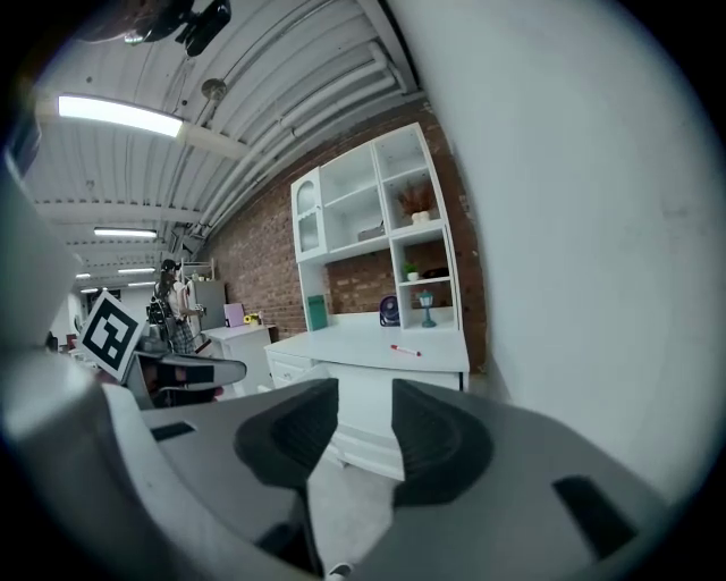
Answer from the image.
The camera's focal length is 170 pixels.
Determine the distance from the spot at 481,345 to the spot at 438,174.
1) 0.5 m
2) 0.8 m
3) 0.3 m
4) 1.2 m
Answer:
4)
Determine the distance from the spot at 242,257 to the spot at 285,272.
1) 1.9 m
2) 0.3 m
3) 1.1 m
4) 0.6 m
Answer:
3)
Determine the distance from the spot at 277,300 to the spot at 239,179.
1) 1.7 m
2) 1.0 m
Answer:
1)
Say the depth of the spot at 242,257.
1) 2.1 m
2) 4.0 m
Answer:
1)
